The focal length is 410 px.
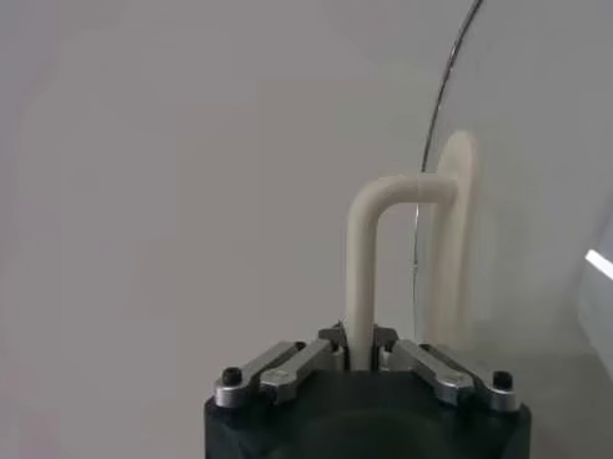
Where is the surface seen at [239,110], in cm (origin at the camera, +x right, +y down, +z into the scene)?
(-9.3, -16.7, 58.8)

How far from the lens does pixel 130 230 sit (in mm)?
714

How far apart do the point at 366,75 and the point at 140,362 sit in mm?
704

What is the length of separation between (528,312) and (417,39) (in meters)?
0.46

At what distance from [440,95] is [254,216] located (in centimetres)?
33.1

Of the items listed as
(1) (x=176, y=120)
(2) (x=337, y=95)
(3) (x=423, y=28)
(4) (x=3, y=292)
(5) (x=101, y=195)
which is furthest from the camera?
(4) (x=3, y=292)

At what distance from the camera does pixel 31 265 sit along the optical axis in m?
0.79

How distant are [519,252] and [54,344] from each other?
90.4cm

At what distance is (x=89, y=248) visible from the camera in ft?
2.45

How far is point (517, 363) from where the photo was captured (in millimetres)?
692

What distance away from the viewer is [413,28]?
19.14 inches

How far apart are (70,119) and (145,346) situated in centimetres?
43.8

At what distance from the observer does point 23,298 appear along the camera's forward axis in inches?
32.67

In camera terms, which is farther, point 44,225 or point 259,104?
point 44,225

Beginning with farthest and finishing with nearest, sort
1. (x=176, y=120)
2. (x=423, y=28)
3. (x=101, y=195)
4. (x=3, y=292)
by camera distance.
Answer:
(x=3, y=292)
(x=101, y=195)
(x=176, y=120)
(x=423, y=28)

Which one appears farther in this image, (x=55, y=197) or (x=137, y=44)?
(x=55, y=197)

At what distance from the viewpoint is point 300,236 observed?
665 mm

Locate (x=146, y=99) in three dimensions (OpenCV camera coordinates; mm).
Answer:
(-227, -186, 607)

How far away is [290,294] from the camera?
0.72 metres

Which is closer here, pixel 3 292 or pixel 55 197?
pixel 55 197

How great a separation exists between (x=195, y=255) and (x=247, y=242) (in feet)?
0.32

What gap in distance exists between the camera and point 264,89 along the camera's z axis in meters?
0.57

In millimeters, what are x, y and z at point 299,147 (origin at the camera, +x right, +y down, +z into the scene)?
(-9, -117, 595)
